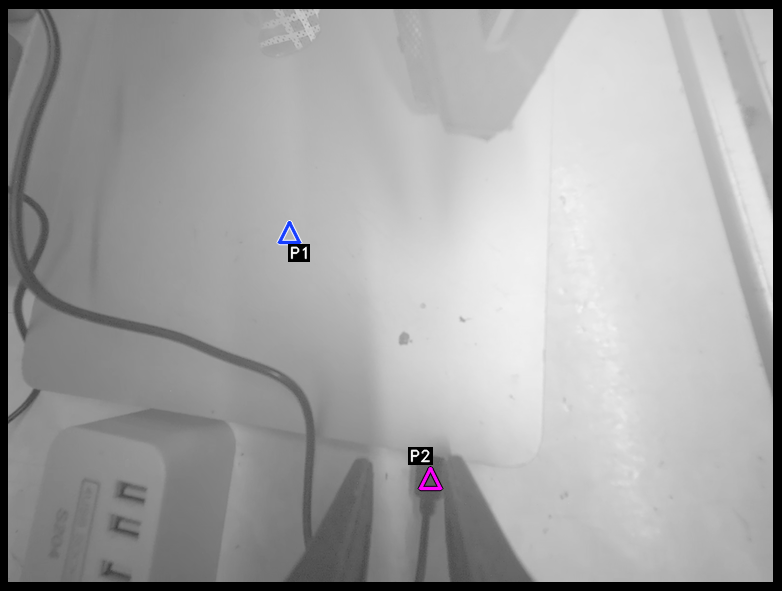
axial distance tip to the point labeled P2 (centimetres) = 0.6
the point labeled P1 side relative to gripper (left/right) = left
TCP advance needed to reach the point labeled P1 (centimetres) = 5.5
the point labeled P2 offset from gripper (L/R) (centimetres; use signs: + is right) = +0.9
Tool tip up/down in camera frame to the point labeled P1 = up
